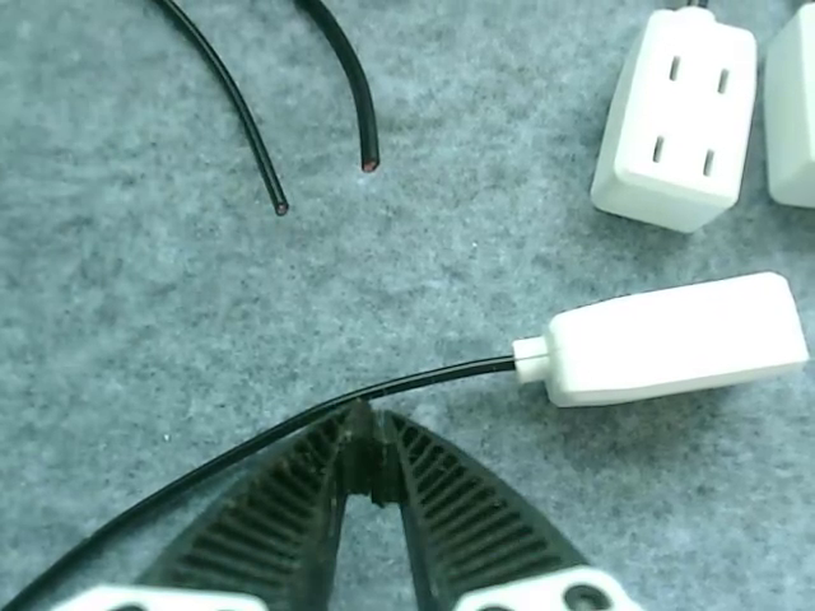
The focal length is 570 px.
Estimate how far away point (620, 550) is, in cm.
13.4
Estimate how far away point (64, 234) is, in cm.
15.2
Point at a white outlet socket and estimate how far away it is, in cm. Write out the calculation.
Pixel: (673, 121)
Edge pixels: (612, 101), (749, 133)
Apparent size = sqrt((749 - 612)**2 + (133 - 101)**2) = 141 px
True size ~ 3.2 cm
Distance = focal length * true size / apparent size = 570 * 3.2 / 141 = 12.9 cm
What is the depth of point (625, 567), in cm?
13.3
